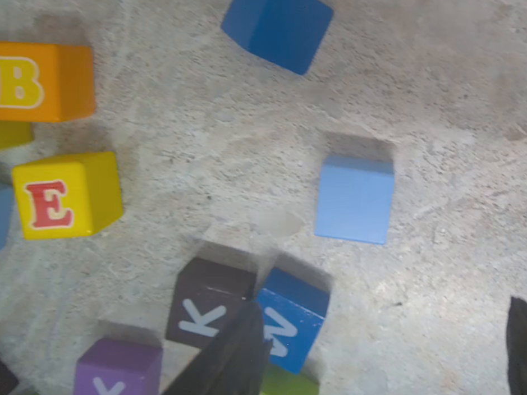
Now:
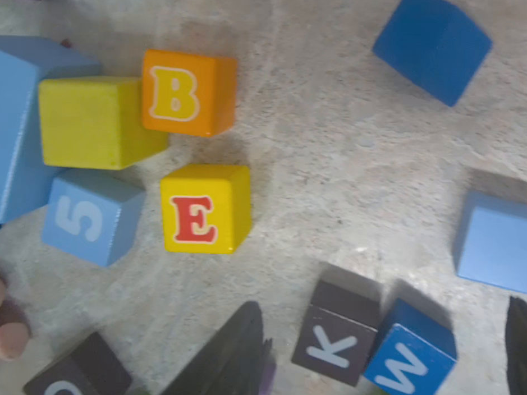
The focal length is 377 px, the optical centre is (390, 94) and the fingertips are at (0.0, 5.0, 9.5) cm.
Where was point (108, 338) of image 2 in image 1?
out of view
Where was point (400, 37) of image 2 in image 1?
[244, 13]
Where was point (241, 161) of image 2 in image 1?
[106, 147]
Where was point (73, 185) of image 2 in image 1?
out of view
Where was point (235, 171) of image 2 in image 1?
[95, 156]
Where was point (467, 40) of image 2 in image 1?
[308, 10]
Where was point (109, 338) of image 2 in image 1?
out of view
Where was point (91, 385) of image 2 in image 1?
out of view
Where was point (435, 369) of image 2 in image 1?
[305, 329]
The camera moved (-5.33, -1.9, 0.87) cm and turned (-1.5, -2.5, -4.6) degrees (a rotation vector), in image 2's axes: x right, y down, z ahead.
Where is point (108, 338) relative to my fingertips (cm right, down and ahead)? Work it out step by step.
Match in image 1: out of view, so can't triangulate
Depth ≈ 17.3 cm
Right of the camera ≈ -13.0 cm
Down from the camera ≈ 10.5 cm
Offset = (right, down, depth) - fingertips = (-13.0, 10.5, 17.3) - (0.0, 5.0, 9.5) = (-13.0, 5.5, 7.8) cm
Between the fingers? no
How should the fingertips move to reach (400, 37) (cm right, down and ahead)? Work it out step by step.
Match in image 1: (244, 13)
Lens distortion: small
Corrected for the turn = (244, 13) rotated by (1.5, 2.5, 4.6) degrees = (269, -7)
Disparity in x = 269 - 400 = -131 px
Pixels from centre = 269 - 390 = -121 px
Depth = (focal length × move right - pixels from centre × move ahead) / disparity = (377 × (-5.33) - (-121) × 0.87) / (-131) = (-2009.41 - (-105.27)) / (-131) = -1904.14 / (-131) = 14.5 cm
Right of the camera ≈ 0.4 cm
Down from the camera ≈ -2.0 cm
Offset = (right, down, depth) - fingertips = (0.4, -2.0, 14.5) - (0.0, 5.0, 9.5) = (0.4, -7.0, 5.0) cm
Between the fingers? no
